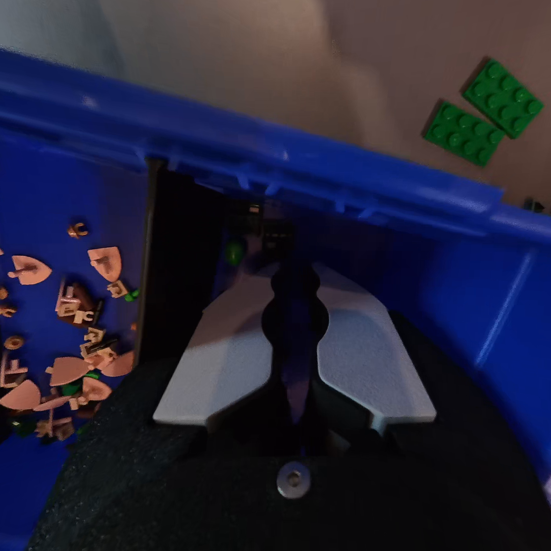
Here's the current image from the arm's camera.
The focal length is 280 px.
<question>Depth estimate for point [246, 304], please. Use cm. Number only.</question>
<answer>9.9</answer>
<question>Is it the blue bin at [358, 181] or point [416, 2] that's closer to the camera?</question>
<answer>blue bin at [358, 181]</answer>
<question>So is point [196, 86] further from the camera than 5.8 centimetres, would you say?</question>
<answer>yes</answer>
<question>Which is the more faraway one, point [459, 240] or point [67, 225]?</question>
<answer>point [67, 225]</answer>
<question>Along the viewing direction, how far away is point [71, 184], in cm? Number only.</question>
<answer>14.7</answer>
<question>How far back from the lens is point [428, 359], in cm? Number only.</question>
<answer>7.3</answer>
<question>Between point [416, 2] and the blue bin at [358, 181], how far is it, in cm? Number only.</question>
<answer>12.6</answer>
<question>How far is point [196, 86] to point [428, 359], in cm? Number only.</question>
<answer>14.6</answer>
